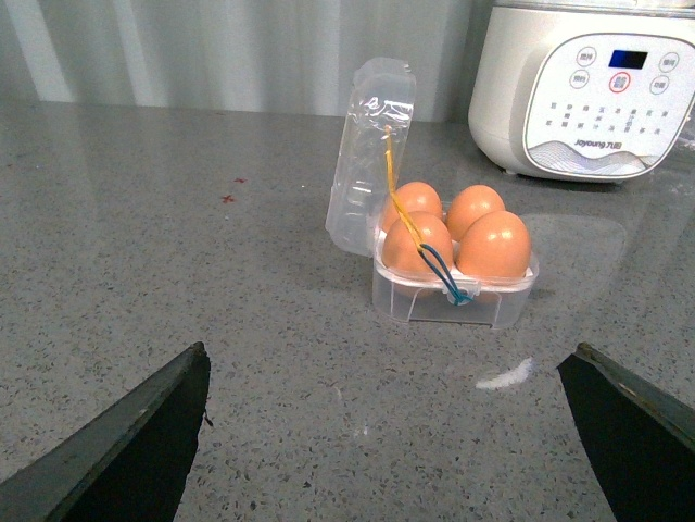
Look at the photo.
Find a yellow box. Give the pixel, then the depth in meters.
Yellow box not visible
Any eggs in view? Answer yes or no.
Yes
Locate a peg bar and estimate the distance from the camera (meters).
Not found
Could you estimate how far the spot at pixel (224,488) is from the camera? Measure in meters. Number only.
0.173
